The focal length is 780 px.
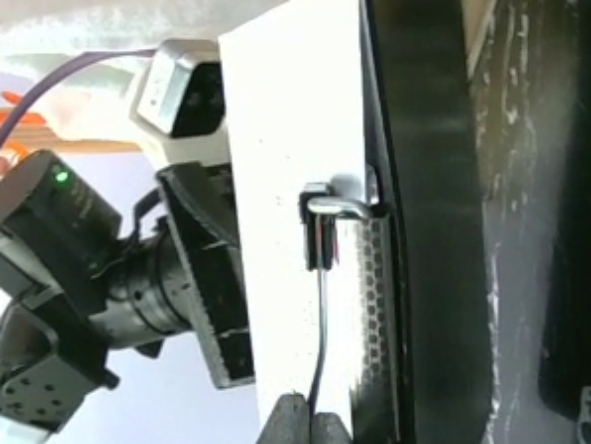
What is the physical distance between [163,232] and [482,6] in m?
0.22

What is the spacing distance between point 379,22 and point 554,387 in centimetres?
26.7

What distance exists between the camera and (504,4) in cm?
43.9

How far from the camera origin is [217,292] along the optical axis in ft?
1.12

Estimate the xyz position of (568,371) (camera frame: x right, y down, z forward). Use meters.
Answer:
(0.122, 0.067, 0.338)

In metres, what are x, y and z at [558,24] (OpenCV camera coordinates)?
(0.116, -0.086, 0.352)

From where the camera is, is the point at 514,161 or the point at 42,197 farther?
the point at 514,161

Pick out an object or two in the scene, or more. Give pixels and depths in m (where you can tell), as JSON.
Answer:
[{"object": "black folder board", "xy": [421, 234]}, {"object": "silver clip", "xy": [336, 213], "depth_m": 0.139}, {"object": "paper", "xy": [274, 115]}]

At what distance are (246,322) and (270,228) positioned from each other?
0.18 metres

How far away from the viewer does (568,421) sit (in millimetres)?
337

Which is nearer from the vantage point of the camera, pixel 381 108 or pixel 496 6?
pixel 381 108

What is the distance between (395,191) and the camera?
0.444 feet

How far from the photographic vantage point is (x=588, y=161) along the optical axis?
31.5 centimetres

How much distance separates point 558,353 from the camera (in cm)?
35.0

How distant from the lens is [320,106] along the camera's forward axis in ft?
0.49

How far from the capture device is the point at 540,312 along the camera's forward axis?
1.240 feet

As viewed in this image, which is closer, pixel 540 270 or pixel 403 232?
pixel 403 232

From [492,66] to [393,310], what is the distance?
36.7 centimetres
